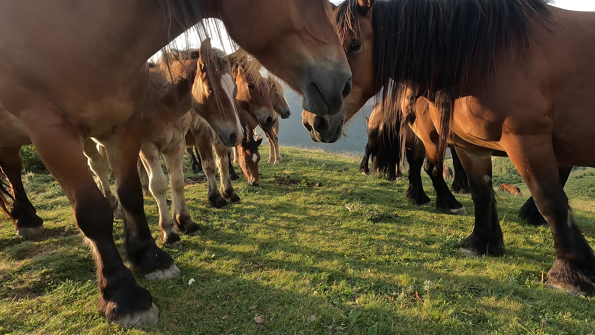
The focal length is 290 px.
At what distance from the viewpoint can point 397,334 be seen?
189cm

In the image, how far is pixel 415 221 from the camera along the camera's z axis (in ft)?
13.7

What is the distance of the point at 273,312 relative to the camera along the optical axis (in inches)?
84.1

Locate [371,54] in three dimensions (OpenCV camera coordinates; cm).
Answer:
(68, -105, 267)

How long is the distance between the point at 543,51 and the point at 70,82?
3.39 m

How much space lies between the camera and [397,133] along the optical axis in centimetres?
630

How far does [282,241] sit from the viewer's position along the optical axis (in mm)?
3502

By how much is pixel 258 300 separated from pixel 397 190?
459 centimetres

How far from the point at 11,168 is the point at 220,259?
3570 mm

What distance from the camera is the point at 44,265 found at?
2852 mm

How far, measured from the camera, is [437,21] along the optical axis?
8.41 ft

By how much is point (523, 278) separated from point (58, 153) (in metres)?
3.77

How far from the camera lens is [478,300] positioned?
2250mm

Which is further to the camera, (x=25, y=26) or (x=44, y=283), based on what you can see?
(x=44, y=283)

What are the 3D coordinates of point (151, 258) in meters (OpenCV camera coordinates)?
(-1.35, 0.84, 2.67)

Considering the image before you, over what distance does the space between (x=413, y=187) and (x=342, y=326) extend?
3.78 metres

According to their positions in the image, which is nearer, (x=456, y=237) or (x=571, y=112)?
(x=571, y=112)

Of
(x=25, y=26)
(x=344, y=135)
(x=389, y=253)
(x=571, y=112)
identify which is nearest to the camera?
(x=25, y=26)

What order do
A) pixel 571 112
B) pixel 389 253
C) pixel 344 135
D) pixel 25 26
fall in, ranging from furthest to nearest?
pixel 344 135
pixel 389 253
pixel 571 112
pixel 25 26

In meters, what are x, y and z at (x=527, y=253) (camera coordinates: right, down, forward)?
(2.48, 0.92, 3.09)

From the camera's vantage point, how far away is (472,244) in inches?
125

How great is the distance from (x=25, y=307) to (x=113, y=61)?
6.57 ft
